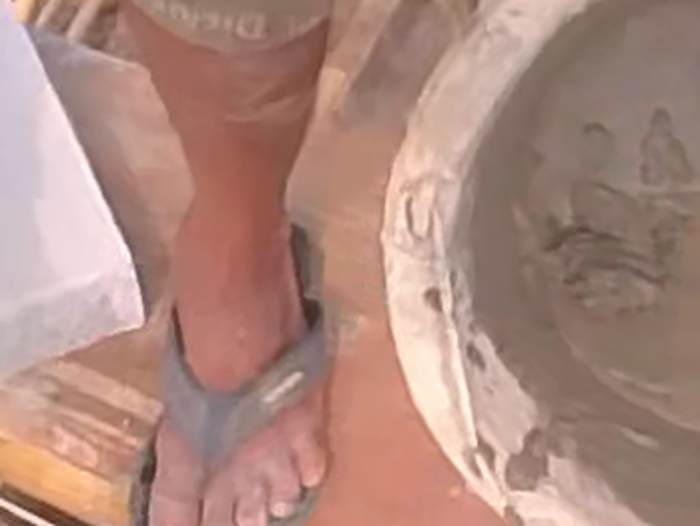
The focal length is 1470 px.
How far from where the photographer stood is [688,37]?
0.656 meters

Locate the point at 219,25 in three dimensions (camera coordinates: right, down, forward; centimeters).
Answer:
(-5.3, -9.7, 59.4)

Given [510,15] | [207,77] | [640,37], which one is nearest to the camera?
[510,15]

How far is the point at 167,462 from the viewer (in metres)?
0.851

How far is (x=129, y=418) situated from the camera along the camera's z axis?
91.0 centimetres

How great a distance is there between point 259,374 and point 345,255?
129mm

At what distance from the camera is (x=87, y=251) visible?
34.30 inches

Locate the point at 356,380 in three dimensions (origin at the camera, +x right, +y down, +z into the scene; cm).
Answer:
(0.3, 7.3, 92.2)

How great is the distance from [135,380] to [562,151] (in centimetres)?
36.2

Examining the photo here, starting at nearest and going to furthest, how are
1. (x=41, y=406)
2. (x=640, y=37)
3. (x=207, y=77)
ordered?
1. (x=640, y=37)
2. (x=207, y=77)
3. (x=41, y=406)

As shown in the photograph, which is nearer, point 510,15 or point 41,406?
point 510,15

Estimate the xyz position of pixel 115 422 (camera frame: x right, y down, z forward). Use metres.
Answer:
(-0.147, 0.100, 0.911)

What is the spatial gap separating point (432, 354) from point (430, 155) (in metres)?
0.074

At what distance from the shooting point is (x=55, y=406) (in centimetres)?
91.1

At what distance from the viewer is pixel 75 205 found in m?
0.882

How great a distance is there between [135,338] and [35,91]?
0.556 feet

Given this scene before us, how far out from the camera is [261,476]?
0.850 meters

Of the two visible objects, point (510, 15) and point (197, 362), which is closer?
point (510, 15)

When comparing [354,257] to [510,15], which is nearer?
[510,15]

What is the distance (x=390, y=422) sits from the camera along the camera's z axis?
91.0 centimetres

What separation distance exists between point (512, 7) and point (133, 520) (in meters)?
0.482

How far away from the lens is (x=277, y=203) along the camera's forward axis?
34.27 inches

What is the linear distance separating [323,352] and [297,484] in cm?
9.0
